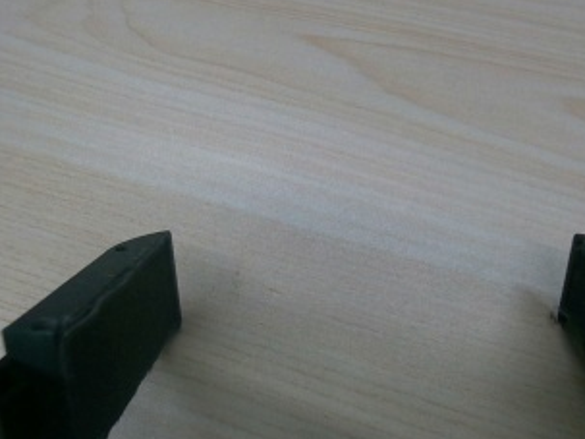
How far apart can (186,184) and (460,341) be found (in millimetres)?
83

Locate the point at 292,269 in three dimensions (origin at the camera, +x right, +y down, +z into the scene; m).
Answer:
(0.000, 0.013, 0.107)

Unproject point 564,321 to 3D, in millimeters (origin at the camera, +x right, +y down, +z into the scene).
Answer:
(66, 25, 96)

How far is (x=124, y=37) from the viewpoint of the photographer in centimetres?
15.2

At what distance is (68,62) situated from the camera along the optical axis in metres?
0.148

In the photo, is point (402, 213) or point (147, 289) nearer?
point (147, 289)

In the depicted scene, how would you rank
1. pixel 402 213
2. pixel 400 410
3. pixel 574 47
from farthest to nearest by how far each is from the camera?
pixel 574 47 → pixel 402 213 → pixel 400 410

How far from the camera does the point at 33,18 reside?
160 mm

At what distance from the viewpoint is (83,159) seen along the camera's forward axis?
12.8cm

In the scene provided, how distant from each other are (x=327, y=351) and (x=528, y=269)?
0.055 m

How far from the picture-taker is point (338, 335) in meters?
0.099

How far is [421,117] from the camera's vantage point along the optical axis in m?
0.127

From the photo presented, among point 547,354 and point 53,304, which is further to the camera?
point 547,354

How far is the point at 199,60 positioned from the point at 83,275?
3.82 inches

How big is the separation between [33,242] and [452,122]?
0.123 m

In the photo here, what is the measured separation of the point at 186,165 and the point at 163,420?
0.067m

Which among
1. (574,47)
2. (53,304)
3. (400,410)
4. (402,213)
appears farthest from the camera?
(574,47)

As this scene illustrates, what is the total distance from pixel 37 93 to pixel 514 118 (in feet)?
0.497

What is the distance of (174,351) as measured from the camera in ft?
0.328

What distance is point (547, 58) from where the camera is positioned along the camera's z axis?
0.136 metres

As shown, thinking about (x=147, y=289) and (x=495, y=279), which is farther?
(x=495, y=279)

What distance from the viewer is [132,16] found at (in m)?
0.157

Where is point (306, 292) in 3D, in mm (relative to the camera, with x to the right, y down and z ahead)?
(4, 18, 104)
